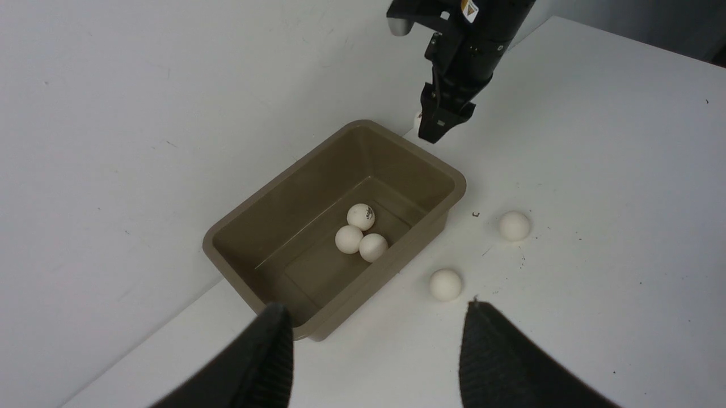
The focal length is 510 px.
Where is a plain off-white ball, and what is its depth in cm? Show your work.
Pixel: (515, 225)
Edges: (499, 226), (530, 226)
Size in the image = 530 - 499 = 31 px
Physical size ≈ 3.9 cm
Depth = focal length * physical size / size in the image = 510 * 3.9 / 31 = 64.2 cm
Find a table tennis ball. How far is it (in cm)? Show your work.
Pixel: (349, 236)
Edges: (343, 252), (353, 226)
Size in the image = sqrt((353 - 343)^2 + (252 - 226)^2) = 28 px
Physical size ≈ 3.8 cm
Depth = focal length * physical size / size in the image = 510 * 3.8 / 28 = 69.2 cm
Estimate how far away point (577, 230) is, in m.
0.667
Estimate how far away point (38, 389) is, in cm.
63.8
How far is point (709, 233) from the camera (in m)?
0.625
